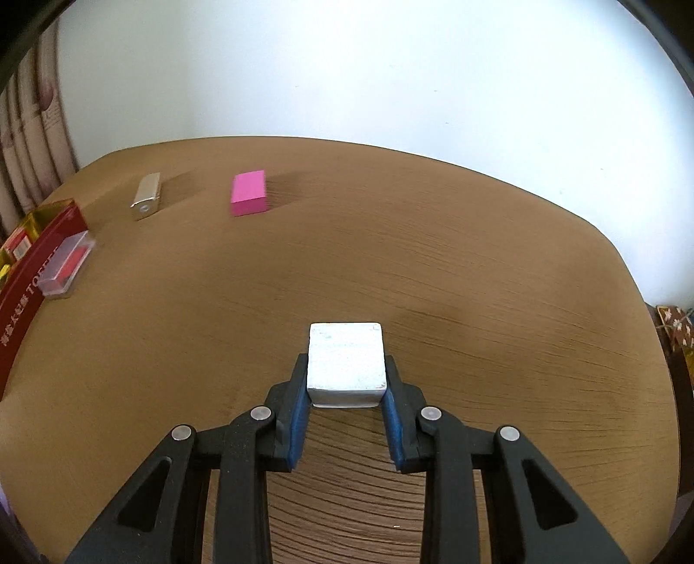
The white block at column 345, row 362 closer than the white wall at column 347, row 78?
Yes.
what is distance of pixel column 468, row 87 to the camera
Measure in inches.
11 inches.
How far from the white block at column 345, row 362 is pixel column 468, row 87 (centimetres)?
41 centimetres.
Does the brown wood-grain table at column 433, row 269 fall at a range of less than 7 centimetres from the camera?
No.
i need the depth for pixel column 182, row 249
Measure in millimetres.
187 millimetres.
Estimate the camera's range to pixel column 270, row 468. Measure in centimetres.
6 centimetres.
